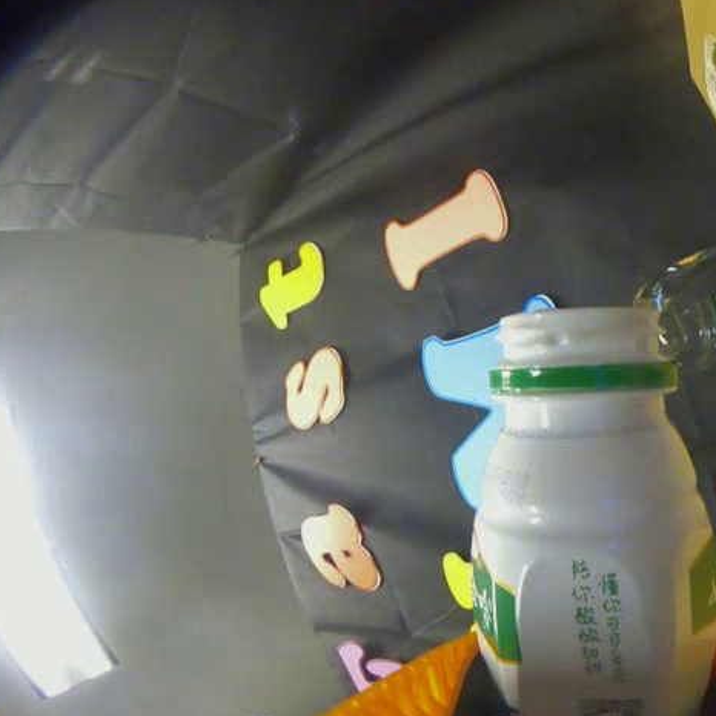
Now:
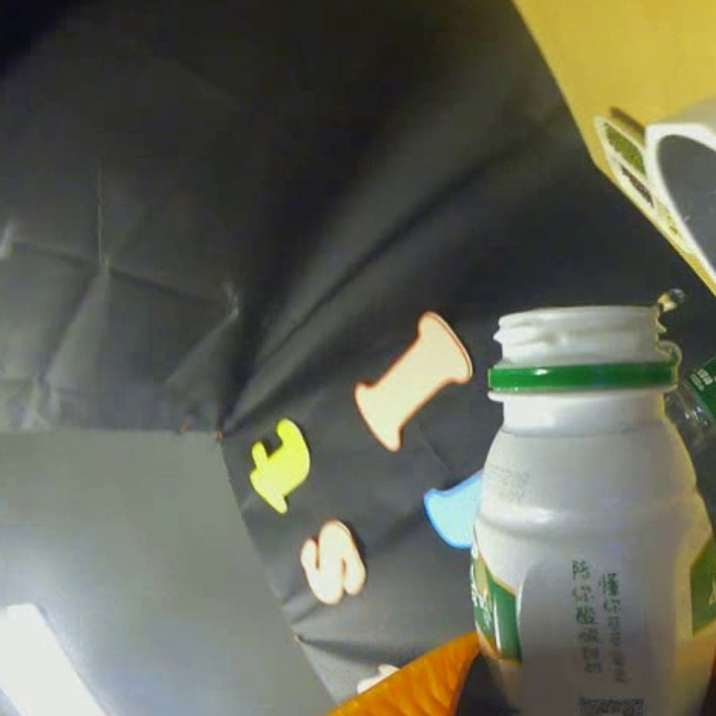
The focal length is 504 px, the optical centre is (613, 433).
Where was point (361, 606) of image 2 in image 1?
[331, 436]
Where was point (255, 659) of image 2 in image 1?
[211, 477]
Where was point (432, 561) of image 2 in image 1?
[415, 407]
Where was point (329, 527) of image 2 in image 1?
[322, 353]
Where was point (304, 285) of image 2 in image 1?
[367, 117]
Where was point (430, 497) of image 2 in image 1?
[430, 343]
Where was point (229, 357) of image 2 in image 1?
[273, 175]
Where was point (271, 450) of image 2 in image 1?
[287, 269]
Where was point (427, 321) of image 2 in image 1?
[476, 177]
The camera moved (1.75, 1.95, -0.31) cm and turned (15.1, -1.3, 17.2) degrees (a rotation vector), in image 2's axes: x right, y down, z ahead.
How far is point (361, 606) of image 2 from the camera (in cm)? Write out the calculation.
Match in image 1: (331, 436)
Lens distortion: too large to triangulate
Depth ~ 96.1 cm
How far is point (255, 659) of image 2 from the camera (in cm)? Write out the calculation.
Match in image 1: (211, 477)
Lens distortion: too large to triangulate
Depth ~ 106.6 cm
